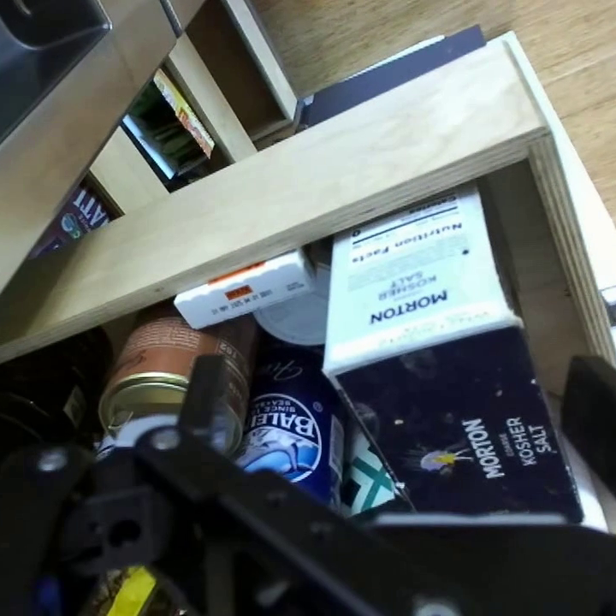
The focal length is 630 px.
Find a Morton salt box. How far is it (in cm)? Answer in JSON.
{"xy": [458, 410], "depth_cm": 23.9}
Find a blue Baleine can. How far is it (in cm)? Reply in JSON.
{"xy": [287, 419], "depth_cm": 36.2}
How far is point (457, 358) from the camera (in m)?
0.22
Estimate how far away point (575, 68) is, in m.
1.46
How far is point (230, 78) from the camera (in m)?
1.32
